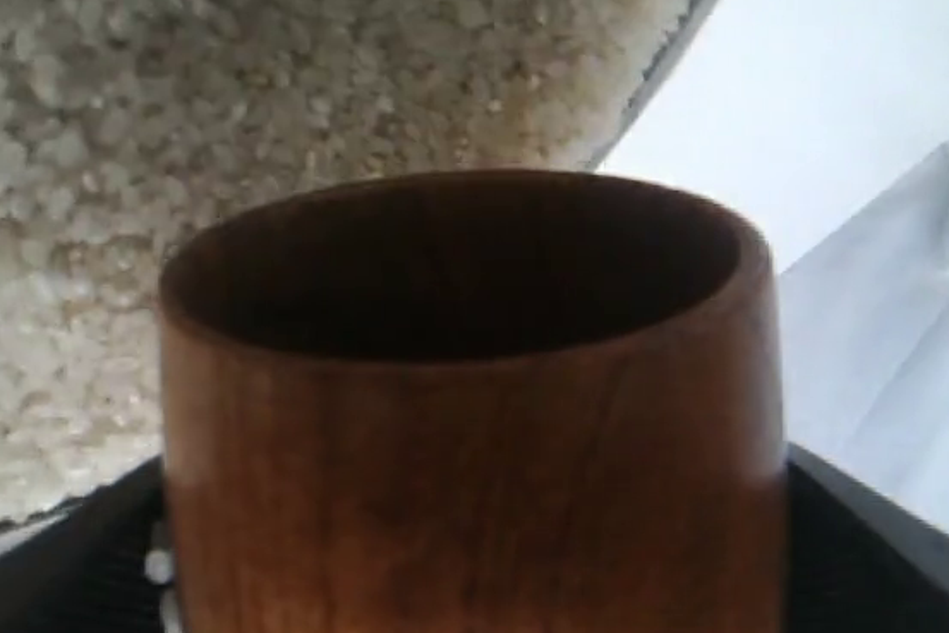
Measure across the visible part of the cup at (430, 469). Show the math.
Actual span: about 6.5 cm
Edges: (165, 469), (783, 469)
Span in the image = 783 - 165 = 618 px
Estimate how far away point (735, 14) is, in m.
0.234
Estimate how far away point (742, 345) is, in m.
0.081
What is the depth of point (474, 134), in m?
0.148
